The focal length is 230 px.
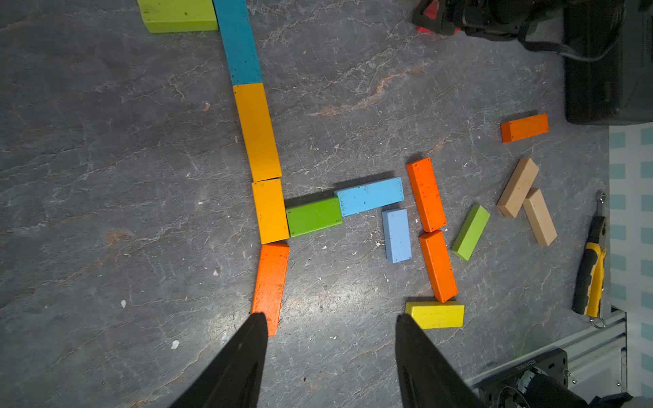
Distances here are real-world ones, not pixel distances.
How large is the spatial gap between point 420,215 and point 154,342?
0.322 m

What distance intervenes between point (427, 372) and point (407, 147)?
0.272 m

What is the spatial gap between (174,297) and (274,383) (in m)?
0.139

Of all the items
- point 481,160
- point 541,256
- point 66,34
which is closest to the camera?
point 66,34

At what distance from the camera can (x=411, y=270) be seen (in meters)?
0.308

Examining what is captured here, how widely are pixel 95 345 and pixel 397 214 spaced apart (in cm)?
32.1

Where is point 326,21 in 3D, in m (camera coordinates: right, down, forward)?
(-0.003, -0.190, 0.263)

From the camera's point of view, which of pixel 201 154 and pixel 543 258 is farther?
pixel 543 258

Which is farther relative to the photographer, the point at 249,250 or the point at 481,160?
the point at 481,160

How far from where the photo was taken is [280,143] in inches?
9.83

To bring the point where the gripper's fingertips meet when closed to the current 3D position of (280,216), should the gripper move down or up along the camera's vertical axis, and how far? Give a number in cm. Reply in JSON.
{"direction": "up", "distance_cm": 3.3}

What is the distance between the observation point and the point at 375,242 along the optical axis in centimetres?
29.0

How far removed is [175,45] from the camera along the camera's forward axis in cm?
21.7

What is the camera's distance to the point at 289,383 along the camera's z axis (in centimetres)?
25.7

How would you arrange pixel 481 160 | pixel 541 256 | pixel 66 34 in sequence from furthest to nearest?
1. pixel 541 256
2. pixel 481 160
3. pixel 66 34

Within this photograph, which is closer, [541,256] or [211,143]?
[211,143]

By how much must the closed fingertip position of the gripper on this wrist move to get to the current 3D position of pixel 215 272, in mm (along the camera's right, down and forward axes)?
(-116, 21, 137)

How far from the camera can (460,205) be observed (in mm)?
333

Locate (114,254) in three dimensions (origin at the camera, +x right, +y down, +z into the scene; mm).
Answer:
(-195, 48, 206)

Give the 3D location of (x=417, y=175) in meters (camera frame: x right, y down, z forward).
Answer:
(0.114, -0.027, 0.293)

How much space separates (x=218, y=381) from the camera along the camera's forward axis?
6.2 centimetres

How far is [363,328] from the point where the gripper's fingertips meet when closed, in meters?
0.220

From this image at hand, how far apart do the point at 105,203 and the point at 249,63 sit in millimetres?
178

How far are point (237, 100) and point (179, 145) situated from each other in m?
0.069

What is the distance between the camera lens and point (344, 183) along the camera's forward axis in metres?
0.275

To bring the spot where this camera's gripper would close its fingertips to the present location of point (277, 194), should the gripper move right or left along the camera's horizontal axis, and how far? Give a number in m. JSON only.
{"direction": "left", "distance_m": 0.053}

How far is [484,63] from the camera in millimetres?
342
